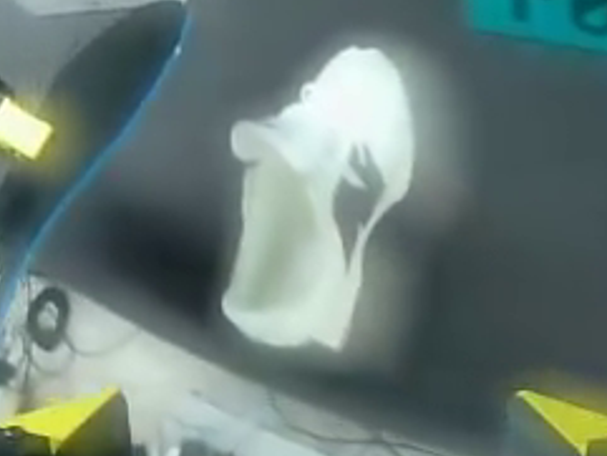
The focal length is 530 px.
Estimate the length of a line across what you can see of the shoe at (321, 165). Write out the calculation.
True size ~ 25.4 cm
Opposite edges: (311, 343), (328, 64)
Apparent size = sqrt((328 - 311)**2 + (343 - 64)**2) = 280 px
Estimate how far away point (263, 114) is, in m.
0.569
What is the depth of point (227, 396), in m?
1.181
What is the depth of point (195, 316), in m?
0.519
